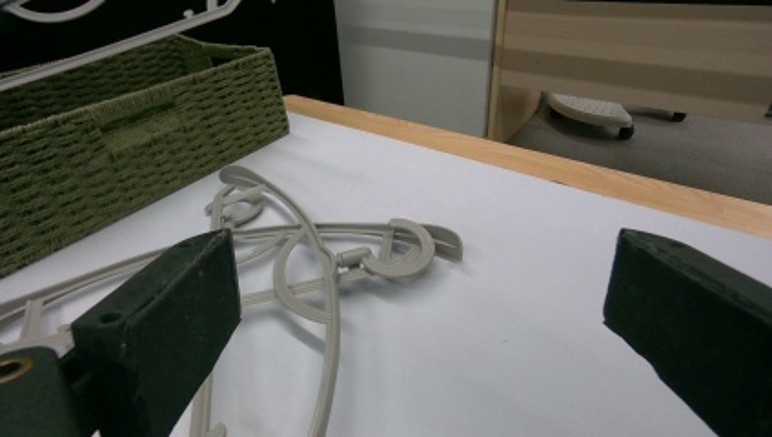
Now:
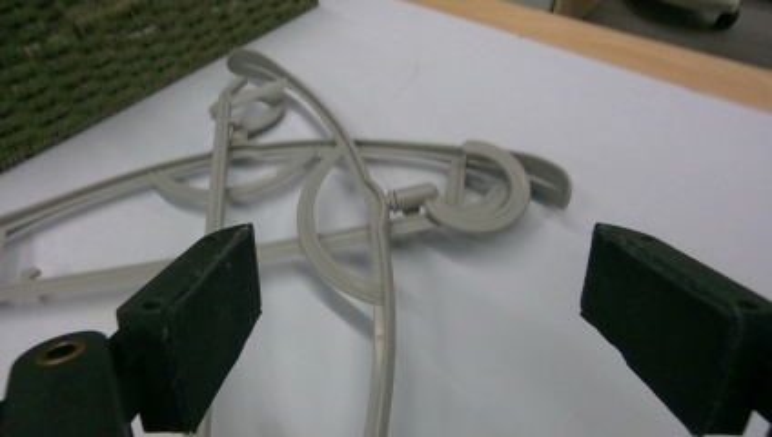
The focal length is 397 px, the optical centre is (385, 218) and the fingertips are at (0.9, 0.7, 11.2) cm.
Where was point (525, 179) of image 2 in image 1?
[430, 240]
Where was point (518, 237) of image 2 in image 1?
[431, 282]
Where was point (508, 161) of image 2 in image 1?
[419, 229]
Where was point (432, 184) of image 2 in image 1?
[367, 248]
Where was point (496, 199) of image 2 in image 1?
[412, 255]
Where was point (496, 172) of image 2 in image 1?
[413, 240]
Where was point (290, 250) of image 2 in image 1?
[267, 297]
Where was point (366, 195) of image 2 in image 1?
[322, 258]
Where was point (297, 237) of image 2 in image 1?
[273, 288]
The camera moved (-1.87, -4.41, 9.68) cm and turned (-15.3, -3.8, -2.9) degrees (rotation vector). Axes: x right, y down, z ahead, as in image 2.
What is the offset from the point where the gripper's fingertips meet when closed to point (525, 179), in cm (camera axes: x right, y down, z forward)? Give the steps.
In image 1: (430, 240)
Lens distortion: small
Corrected for the turn = (430, 240) rotated by (15.3, 3.8, 2.9) degrees = (460, 135)
Shift in x = 460 - 525 = -65 px
Pixels from centre = 460 - 385 = 75 px
Depth = (focal length * move right - pixels from centre * move ahead) / shift = (397 * (-1.87) - 75 * 9.68) / (-65) = (-742.39 - 726) / (-65) = -1468.39 / (-65) = 22.6 cm
Right of the camera = (x - centre x) * depth / focal length = (525 - 385) * 22.6 / 397 = 8.0 cm
Down from the camera = (y - centre y) * depth / focal length = (179 - 218) * 22.6 / 397 = -2.2 cm
From the fingertips = (right, down, depth) - fingertips = (8.0, -2.2, 22.6) - (0.9, 0.7, 11.2) = (7.1, -2.9, 11.4) cm
Between the fingers? no
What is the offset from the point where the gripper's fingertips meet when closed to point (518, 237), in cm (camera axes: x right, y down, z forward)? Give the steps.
In image 1: (431, 282)
Lens distortion: small
Corrected for the turn = (431, 282) rotated by (15.3, 3.8, 2.9) degrees = (457, 178)
Shift in x = 457 - 518 = -61 px
Pixels from centre = 457 - 385 = 72 px
Depth = (focal length * move right - pixels from centre * move ahead) / shift = (397 * (-1.87) - 72 * 9.68) / (-61) = (-742.39 - 696.96) / (-61) = -1439.35 / (-61) = 23.6 cm
Right of the camera = (x - centre x) * depth / focal length = (518 - 385) * 23.6 / 397 = 7.9 cm
Down from the camera = (y - centre y) * depth / focal length = (237 - 218) * 23.6 / 397 = 1.1 cm
From the fingertips = (right, down, depth) - fingertips = (7.9, 1.1, 23.6) - (0.9, 0.7, 11.2) = (7.0, 0.4, 12.4) cm
Between the fingers? no
